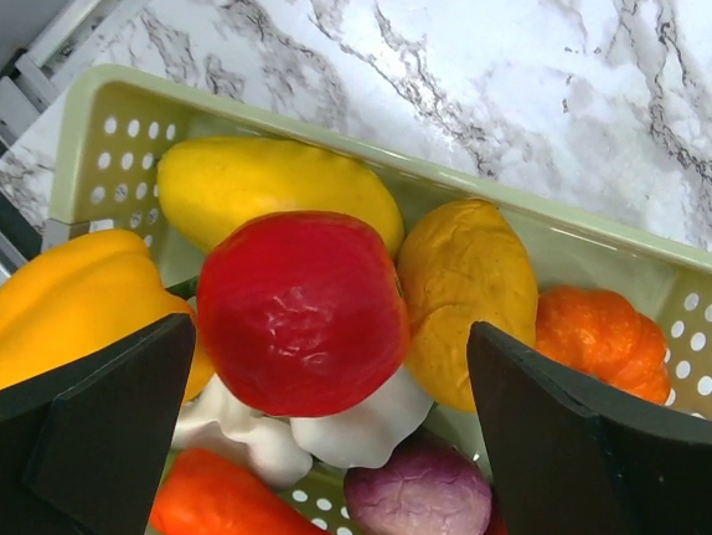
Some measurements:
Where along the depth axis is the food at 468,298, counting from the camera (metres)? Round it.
About 0.19 metres

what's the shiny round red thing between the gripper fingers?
it looks like a tomato, probably a fake one.

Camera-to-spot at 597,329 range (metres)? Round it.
About 0.21 metres

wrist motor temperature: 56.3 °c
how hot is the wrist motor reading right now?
the wrist motor is reading 56.3 °c.

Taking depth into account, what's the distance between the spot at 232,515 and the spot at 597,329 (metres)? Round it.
About 0.18 metres

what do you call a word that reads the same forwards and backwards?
a palindrome

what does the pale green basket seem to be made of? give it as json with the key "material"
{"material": "plastic"}

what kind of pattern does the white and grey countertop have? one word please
marble

